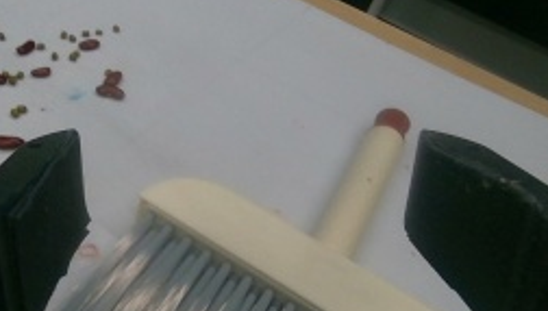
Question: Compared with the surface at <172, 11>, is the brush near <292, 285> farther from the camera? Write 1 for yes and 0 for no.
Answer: 0

